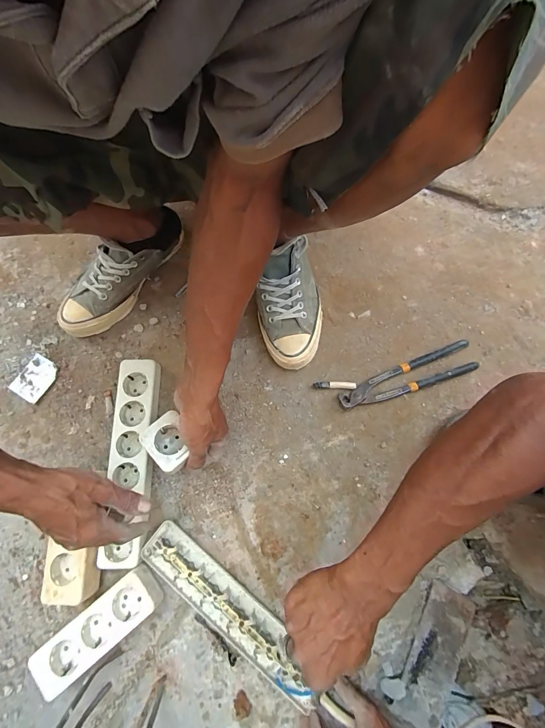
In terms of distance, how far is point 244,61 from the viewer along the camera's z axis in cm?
16.9

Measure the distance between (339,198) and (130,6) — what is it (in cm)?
18.0

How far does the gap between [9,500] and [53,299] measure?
407 millimetres

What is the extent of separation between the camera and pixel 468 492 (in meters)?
0.25

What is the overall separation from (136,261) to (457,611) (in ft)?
2.24

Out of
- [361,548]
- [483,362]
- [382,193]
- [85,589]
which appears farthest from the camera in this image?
[483,362]

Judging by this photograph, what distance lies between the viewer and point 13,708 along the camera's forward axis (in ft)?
1.44

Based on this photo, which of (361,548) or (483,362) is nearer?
(361,548)

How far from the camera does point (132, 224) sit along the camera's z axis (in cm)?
47.2

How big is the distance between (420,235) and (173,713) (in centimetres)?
80.0

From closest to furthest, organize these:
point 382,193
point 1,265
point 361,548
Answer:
point 382,193, point 361,548, point 1,265

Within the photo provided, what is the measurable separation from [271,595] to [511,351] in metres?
0.52

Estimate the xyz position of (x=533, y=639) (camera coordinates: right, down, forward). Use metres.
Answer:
(0.356, 0.375, 0.471)

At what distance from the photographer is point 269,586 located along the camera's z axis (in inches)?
18.32

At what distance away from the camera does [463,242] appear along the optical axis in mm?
593

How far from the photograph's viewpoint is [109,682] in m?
0.44

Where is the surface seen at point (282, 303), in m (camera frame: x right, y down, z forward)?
(0.016, -0.096, 0.514)

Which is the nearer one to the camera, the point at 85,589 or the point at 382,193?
the point at 382,193

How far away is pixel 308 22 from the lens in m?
0.15

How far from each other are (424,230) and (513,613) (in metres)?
0.61

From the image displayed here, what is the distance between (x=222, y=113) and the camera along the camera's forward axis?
0.21 metres

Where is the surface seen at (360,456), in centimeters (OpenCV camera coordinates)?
(13.2, 13.8, 50.4)

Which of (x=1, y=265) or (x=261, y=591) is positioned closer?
(x=261, y=591)
